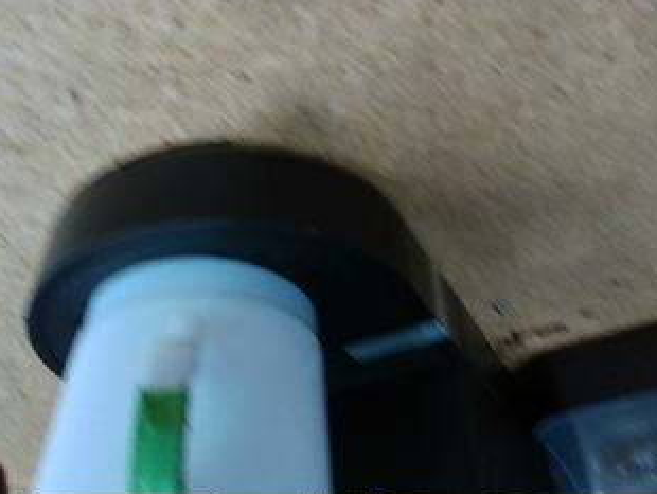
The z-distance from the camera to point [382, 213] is 0.184 metres.
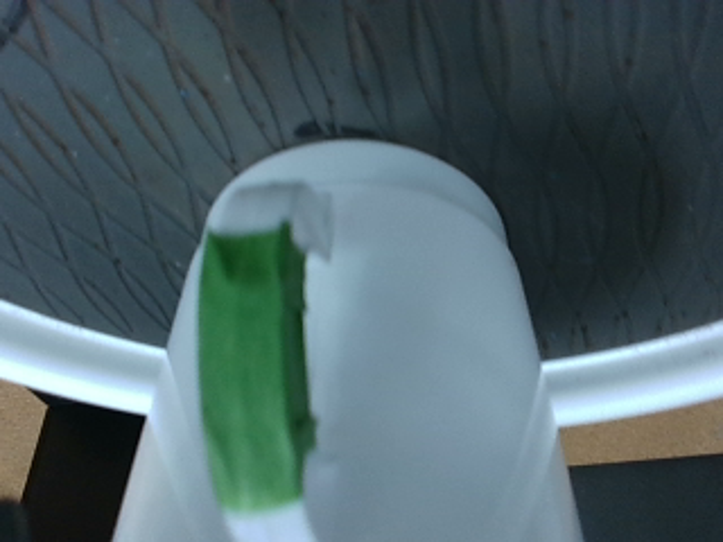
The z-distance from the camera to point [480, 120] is 0.121 metres.
